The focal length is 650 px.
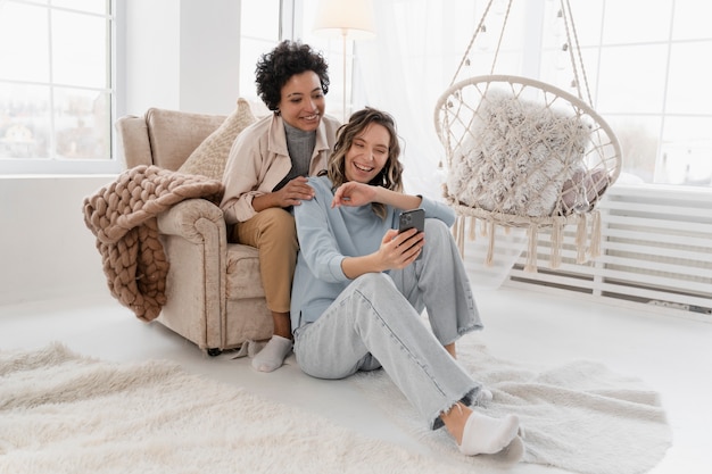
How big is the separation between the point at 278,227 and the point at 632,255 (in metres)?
1.97

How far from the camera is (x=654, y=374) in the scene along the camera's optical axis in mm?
2189

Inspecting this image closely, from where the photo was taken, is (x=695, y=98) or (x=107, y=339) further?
(x=695, y=98)

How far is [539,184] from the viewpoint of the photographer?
2.56 m

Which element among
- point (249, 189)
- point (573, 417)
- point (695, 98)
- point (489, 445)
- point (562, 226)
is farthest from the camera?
point (695, 98)

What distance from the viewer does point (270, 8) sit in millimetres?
4039

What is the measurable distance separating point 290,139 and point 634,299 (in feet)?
6.54

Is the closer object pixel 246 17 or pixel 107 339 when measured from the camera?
pixel 107 339

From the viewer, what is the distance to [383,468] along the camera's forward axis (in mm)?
1410

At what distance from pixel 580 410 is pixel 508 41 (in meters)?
2.25

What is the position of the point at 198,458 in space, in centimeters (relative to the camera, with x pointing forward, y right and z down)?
(143, -35, 49)

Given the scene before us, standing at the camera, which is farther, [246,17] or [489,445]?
[246,17]

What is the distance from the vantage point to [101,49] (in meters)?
3.38

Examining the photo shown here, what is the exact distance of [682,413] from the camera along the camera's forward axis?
1.86 m

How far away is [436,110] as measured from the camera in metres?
2.85

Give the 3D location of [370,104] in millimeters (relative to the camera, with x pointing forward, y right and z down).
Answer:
(4012, 87, -818)

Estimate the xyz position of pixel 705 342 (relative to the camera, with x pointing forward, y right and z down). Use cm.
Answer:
(262, 140, 42)

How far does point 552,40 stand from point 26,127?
8.75ft

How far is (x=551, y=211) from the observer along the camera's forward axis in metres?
2.62

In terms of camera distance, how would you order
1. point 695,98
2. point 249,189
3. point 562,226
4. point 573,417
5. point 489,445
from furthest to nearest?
point 695,98 → point 562,226 → point 249,189 → point 573,417 → point 489,445

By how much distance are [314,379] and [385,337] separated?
0.52m

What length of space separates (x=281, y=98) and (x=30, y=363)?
1170 millimetres

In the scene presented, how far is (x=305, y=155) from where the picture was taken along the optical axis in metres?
2.30
